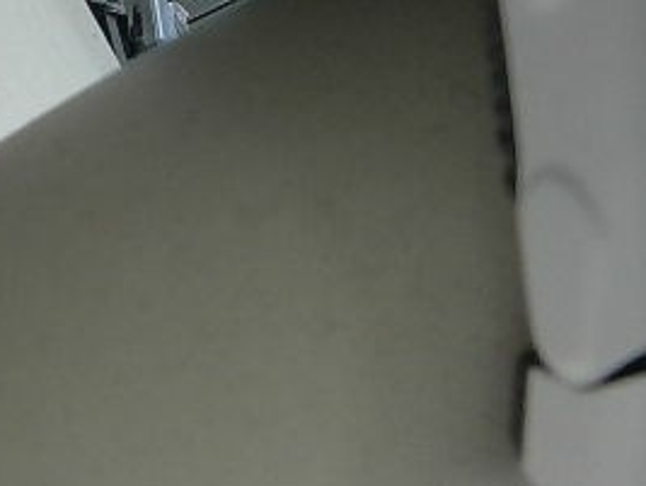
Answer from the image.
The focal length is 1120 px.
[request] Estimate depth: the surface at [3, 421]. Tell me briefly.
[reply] Close to 13 centimetres.
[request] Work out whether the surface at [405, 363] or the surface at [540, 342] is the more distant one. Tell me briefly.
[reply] I'd go with the surface at [405, 363].
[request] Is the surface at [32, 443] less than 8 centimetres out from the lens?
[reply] Nope.
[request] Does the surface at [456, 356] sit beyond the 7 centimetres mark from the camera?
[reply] Yep.
